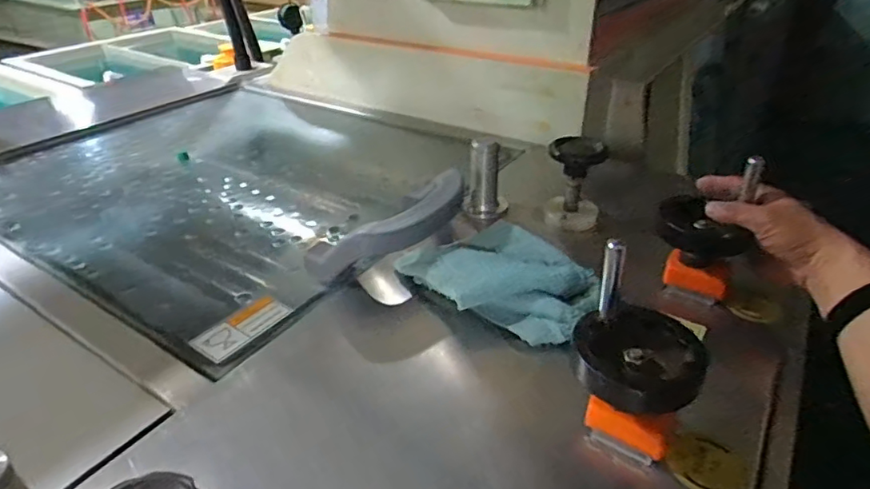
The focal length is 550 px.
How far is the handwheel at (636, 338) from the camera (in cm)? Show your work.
Opposite edges: (603, 256), (703, 382)
True size ≈ 12.1 cm
Size in pixels = √((703 − 603)² + (382 − 256)²) = 161 px
Distance = focal length × true size ÷ size in pixels = 550 × 12.1 ÷ 161 = 41.3 cm
